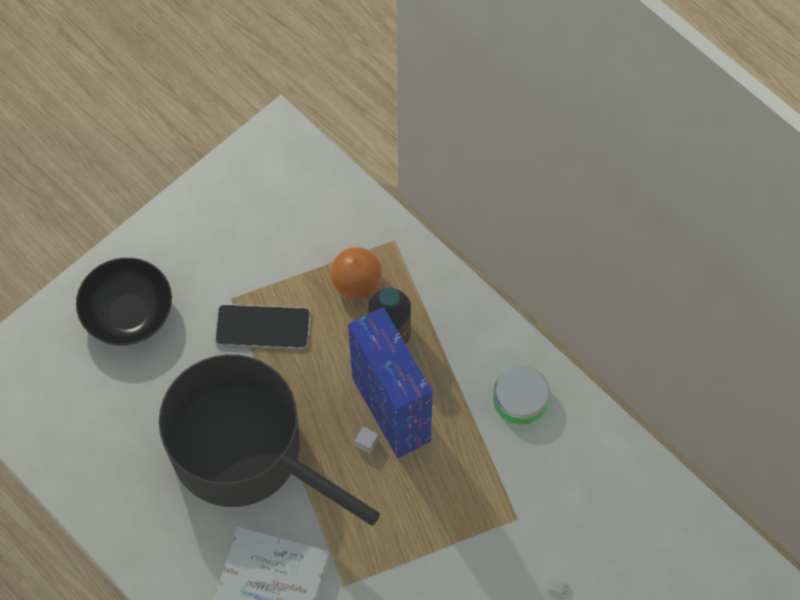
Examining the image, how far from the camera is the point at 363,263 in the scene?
2.74 meters

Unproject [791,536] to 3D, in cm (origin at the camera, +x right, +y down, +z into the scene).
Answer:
(72.1, 43.5, 331.8)

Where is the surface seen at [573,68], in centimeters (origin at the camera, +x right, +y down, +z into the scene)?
(26.2, -35.0, 272.5)

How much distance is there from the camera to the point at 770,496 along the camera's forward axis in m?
3.27

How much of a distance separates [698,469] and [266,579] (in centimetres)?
115.5

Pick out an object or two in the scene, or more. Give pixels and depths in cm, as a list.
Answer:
- block [366,440]: 267.5 cm
- phone [262,327]: 277.0 cm

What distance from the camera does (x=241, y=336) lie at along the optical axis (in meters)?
2.76

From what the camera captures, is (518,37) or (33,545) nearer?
(518,37)

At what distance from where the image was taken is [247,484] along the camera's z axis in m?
2.57

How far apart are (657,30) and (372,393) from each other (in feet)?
2.17

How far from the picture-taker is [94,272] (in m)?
2.77

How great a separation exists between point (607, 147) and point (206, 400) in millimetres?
736

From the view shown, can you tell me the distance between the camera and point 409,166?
11.614 ft

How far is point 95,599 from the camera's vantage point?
3.35 meters

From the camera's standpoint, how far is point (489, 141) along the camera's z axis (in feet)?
10.35

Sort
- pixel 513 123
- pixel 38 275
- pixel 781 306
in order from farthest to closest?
pixel 38 275 > pixel 513 123 > pixel 781 306

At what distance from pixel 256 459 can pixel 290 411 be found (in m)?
0.09

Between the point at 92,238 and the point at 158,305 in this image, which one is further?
the point at 92,238
